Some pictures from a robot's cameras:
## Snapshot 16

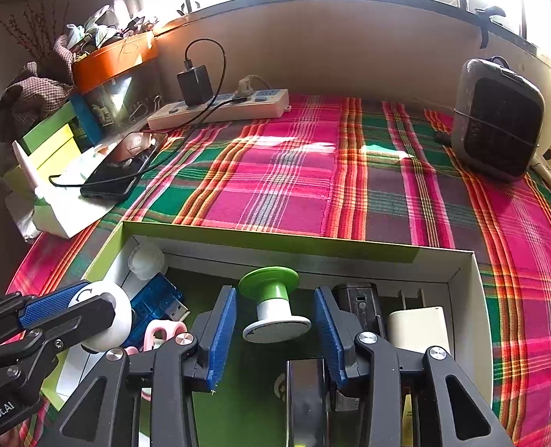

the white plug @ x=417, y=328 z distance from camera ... 95 mm.
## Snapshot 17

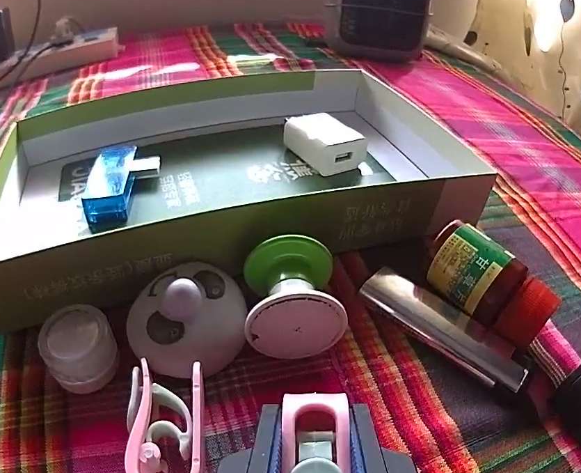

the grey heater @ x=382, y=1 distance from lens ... 413 mm.
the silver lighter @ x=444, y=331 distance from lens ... 150 mm.
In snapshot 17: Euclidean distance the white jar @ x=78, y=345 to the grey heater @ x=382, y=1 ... 444 mm.
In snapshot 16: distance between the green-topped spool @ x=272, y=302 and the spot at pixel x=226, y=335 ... 30 mm.
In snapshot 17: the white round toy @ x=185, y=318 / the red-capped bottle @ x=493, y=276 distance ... 113 mm.
